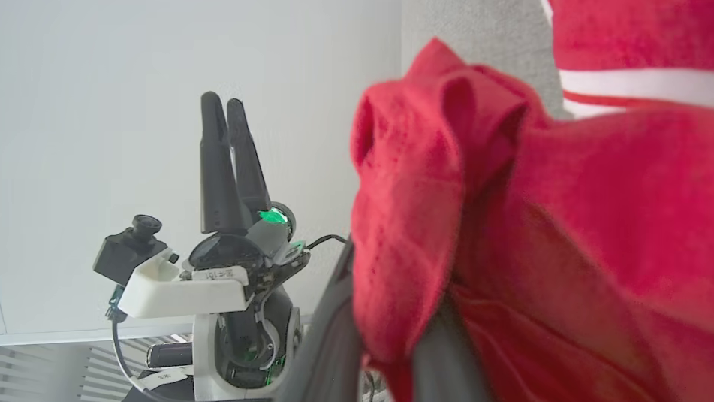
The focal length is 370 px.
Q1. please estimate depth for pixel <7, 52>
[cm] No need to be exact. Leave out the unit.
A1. 67

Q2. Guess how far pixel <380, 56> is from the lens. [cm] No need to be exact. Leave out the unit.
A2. 70

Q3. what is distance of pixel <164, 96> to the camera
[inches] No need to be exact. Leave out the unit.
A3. 28

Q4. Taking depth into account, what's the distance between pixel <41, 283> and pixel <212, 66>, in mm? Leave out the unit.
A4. 556

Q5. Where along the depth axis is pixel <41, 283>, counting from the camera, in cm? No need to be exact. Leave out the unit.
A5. 76

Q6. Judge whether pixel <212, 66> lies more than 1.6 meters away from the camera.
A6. No

